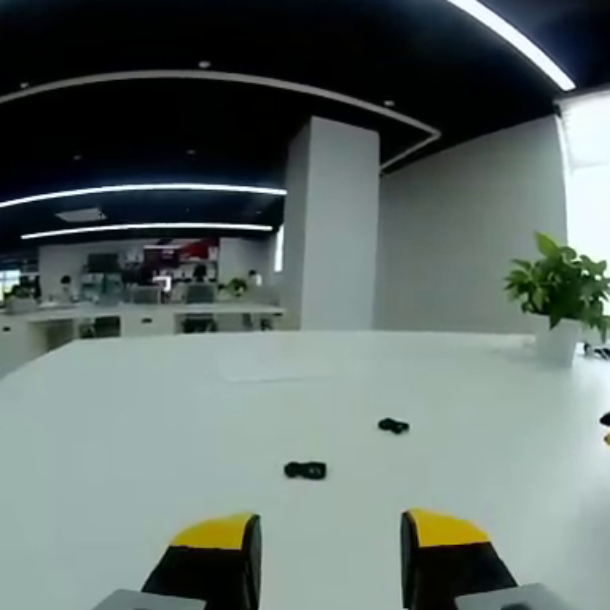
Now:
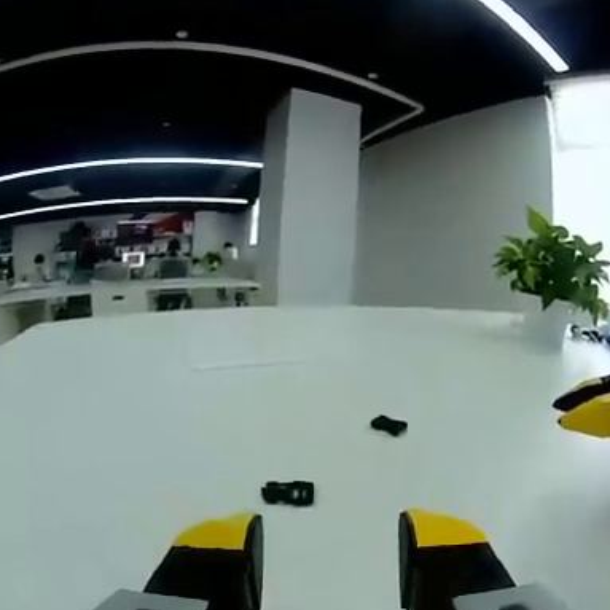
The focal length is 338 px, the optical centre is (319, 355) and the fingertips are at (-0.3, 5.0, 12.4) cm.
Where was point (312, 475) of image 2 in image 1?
[325, 460]
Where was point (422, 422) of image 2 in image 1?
[429, 432]
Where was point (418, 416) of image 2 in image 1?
[423, 426]
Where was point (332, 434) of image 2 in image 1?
[344, 437]
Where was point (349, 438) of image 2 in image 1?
[360, 441]
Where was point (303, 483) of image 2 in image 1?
[317, 463]
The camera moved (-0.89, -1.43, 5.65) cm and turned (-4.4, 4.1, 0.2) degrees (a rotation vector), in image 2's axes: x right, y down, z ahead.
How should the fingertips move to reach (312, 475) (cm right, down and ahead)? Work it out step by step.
Match in image 1: (325, 460)
Lens distortion: small
With the camera's turn undone = (325, 460) rotated by (4.4, -4.1, -0.2) degrees = (301, 432)
Disparity in y = 432 - 475 = -43 px
Pixels from centre = 432 - 355 = 77 px
Depth = (focal length * move down - pixels from centre * move ahead) / disparity = (338 * (-1.43) - 77 * 5.65) / (-43) = (-483.34 - 435.05) / (-43) = -918.39 / (-43) = 21.4 cm
Right of the camera ~ -0.4 cm
Down from the camera ~ 7.9 cm
Offset = (right, down, depth) - fingertips = (-0.4, 7.9, 21.4) - (-0.3, 5.0, 12.4) = (-0.1, 2.9, 9.0) cm
Would closing now pinch that exact spot? no
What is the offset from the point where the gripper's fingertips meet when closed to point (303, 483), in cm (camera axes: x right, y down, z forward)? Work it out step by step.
Match in image 1: (317, 463)
Lens distortion: small
With the camera's turn undone = (317, 463) rotated by (4.4, -4.1, -0.2) degrees = (293, 435)
Disparity in y = 435 - 483 = -48 px
Pixels from centre = 435 - 355 = 80 px
Depth = (focal length * move down - pixels from centre * move ahead) / disparity = (338 * (-1.43) - 80 * 5.65) / (-48) = (-483.34 - 452) / (-48) = -935.34 / (-48) = 19.5 cm
Right of the camera ~ -1.0 cm
Down from the camera ~ 7.8 cm
Offset = (right, down, depth) - fingertips = (-1.0, 7.8, 19.5) - (-0.3, 5.0, 12.4) = (-0.7, 2.8, 7.1) cm
Would closing now pinch that exact spot? no
